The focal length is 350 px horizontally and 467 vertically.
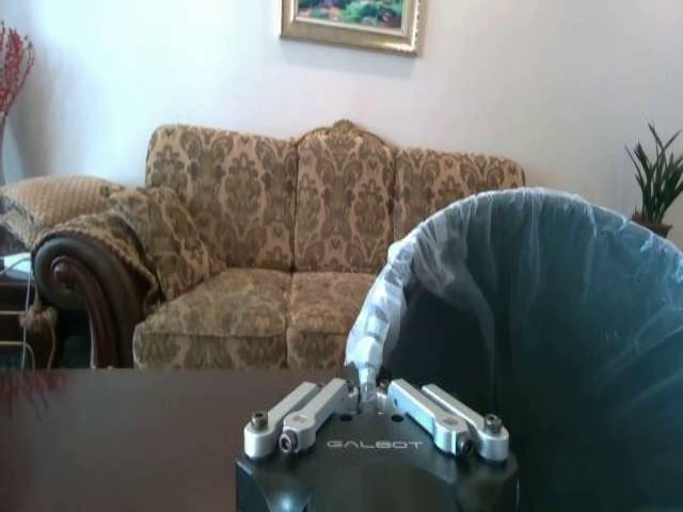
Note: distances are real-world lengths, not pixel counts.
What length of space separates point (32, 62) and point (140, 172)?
663mm

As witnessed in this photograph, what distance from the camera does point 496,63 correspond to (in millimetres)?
2193

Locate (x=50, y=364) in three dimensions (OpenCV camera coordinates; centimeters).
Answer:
(-111.7, 29.8, 128.7)

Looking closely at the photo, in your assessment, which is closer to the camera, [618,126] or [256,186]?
[256,186]

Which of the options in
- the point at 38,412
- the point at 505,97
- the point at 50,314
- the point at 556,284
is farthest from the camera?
the point at 505,97

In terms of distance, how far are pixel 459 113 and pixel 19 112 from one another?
2.533m

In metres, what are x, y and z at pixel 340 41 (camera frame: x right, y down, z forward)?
(-0.044, -0.961, 2.040)

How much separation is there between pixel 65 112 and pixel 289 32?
129.6 centimetres

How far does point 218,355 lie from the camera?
4.028ft

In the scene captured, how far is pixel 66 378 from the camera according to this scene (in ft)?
2.634

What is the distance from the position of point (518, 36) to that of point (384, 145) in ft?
3.468

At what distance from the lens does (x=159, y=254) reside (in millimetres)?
1343

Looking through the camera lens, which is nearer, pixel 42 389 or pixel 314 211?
pixel 42 389

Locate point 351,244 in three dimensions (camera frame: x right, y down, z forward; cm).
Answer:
(1.8, -5.7, 186.8)

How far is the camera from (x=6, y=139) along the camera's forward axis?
190.4 centimetres

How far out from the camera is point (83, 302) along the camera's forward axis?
1196mm

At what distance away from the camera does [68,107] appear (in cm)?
191.6

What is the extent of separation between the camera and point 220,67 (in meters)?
1.987

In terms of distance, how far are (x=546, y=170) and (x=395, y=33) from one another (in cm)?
122.7

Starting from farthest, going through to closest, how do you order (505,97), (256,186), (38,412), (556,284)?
(505,97) > (256,186) > (38,412) > (556,284)

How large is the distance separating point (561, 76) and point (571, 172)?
48.1cm

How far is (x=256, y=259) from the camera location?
178.6 cm
